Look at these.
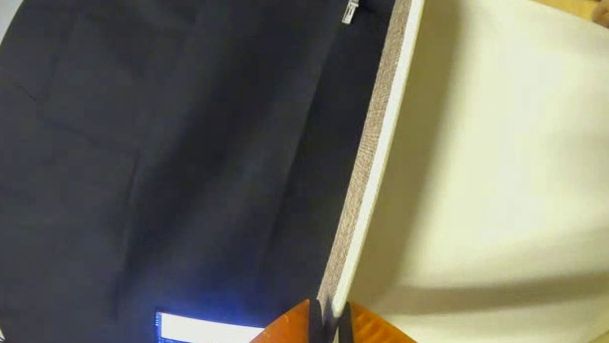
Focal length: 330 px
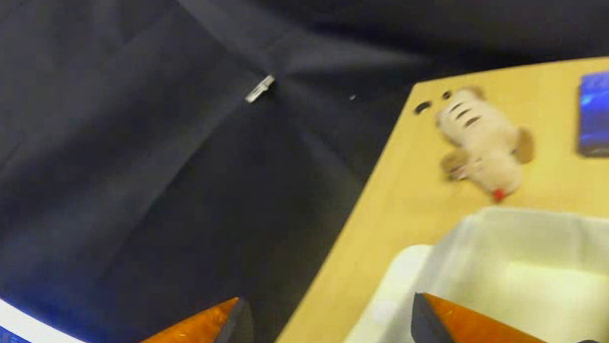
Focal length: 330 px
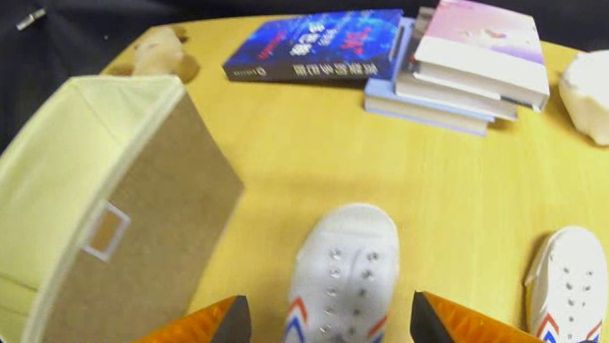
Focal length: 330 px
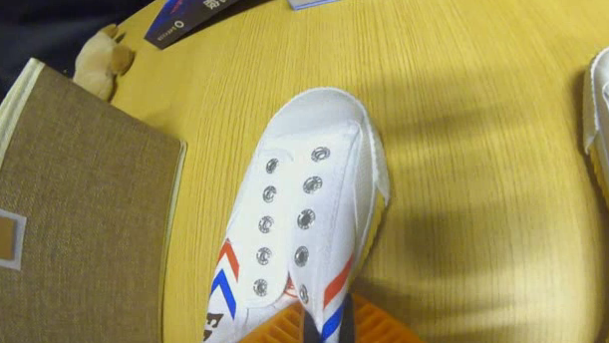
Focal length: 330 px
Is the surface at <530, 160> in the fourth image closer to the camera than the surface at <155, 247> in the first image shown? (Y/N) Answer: Y
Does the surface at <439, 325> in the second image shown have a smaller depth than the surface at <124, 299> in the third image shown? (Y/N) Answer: Y
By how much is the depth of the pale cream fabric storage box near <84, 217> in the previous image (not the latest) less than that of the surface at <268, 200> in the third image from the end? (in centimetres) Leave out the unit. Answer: 86.5
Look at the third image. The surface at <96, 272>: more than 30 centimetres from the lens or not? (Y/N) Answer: N
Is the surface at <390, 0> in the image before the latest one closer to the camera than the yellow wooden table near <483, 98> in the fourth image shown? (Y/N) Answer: N
